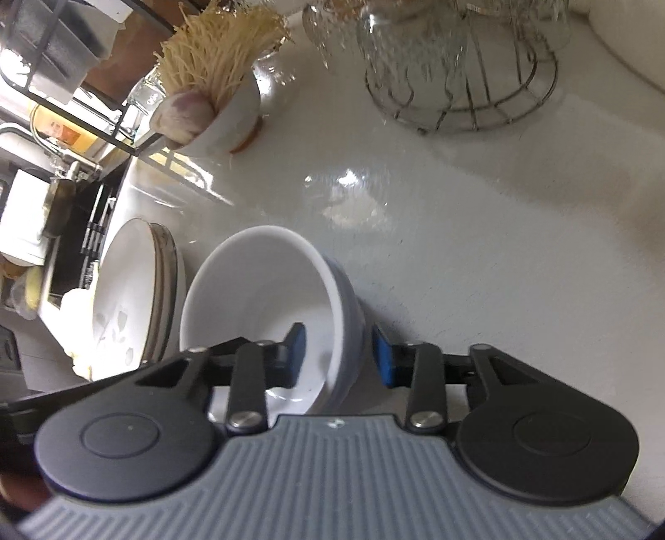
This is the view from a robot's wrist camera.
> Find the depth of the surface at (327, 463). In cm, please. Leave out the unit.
4.4
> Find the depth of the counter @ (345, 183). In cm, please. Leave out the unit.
22.8
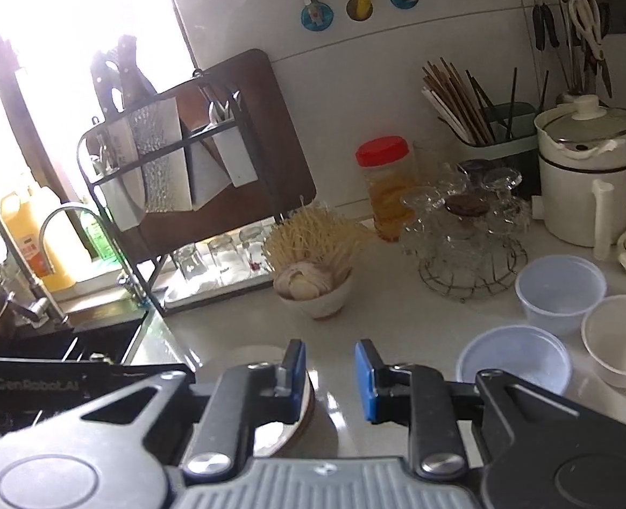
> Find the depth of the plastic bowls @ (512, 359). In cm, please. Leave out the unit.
39.0
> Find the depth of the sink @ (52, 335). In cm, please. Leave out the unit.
84.7
